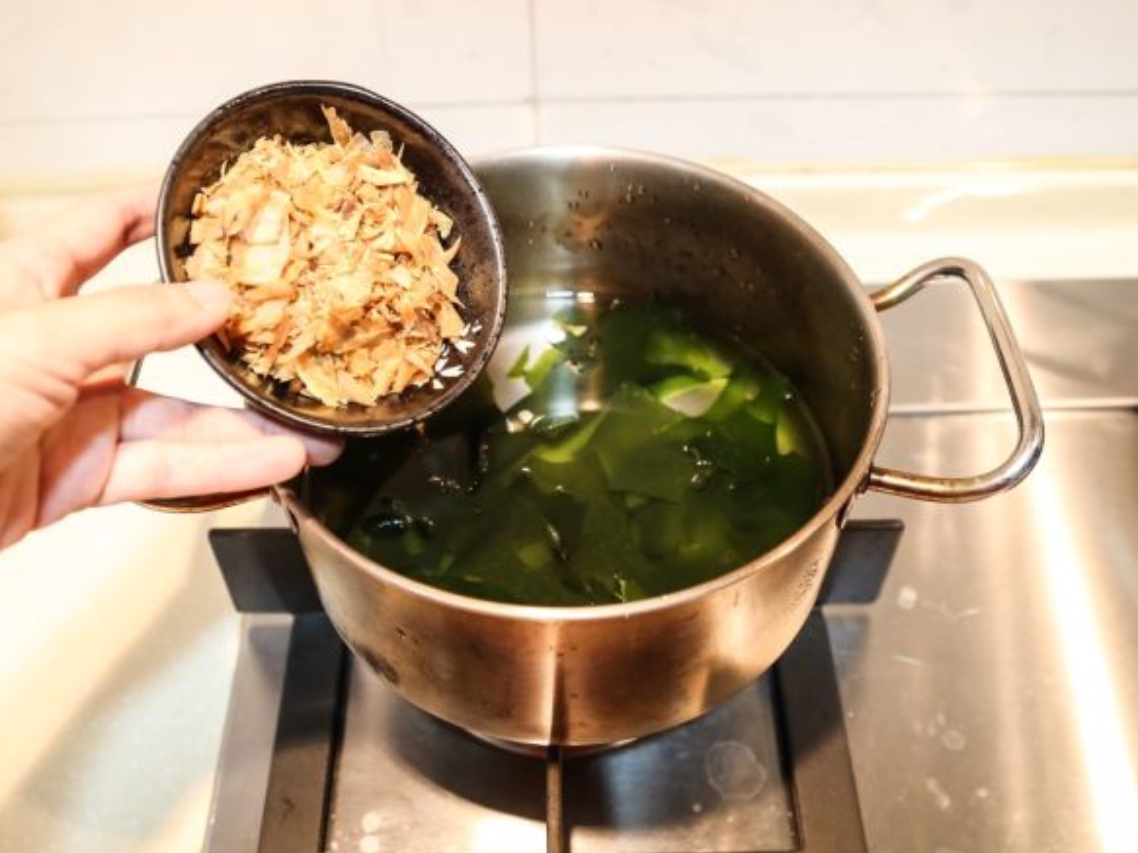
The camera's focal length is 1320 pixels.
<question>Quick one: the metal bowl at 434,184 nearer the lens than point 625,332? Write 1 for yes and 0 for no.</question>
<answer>1</answer>
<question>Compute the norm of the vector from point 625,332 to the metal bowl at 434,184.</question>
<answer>Roughly 13.6 centimetres.</answer>
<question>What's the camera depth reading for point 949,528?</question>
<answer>Roughly 53.8 centimetres.</answer>
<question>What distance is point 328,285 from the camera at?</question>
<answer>Roughly 44.6 centimetres.</answer>
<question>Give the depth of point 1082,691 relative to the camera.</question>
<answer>Roughly 49.2 centimetres.</answer>
